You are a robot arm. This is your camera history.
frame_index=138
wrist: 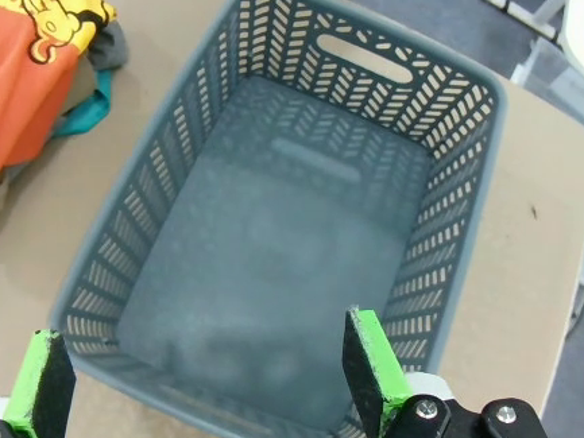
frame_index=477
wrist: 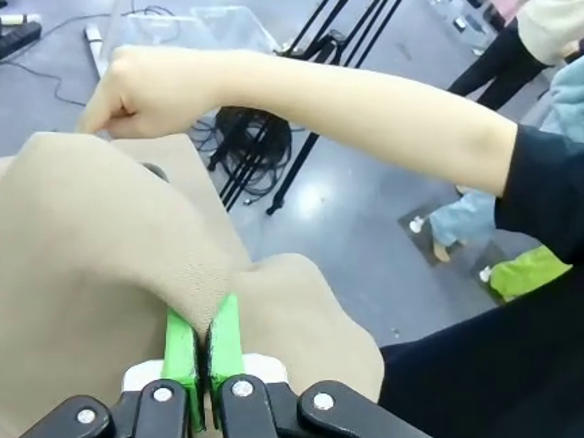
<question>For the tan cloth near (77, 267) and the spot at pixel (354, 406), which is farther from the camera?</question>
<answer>The tan cloth near (77, 267).</answer>
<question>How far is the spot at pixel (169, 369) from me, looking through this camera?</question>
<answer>10.8 cm.</answer>
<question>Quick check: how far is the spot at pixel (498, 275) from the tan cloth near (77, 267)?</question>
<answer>236.3 cm.</answer>
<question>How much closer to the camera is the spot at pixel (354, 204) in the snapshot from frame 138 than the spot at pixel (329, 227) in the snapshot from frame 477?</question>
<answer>158.9 cm.</answer>
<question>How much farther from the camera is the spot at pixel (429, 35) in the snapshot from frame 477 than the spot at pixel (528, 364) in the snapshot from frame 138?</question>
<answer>322.7 cm.</answer>
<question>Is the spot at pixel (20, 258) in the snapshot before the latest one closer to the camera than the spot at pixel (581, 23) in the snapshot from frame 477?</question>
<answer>Yes.</answer>
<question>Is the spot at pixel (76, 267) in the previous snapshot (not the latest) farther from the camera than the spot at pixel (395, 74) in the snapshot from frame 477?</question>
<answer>No.</answer>
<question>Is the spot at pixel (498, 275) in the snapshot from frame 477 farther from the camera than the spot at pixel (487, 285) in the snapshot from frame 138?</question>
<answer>Yes.</answer>
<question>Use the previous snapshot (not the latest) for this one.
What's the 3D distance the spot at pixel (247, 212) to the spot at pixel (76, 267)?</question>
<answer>17.5 cm.</answer>
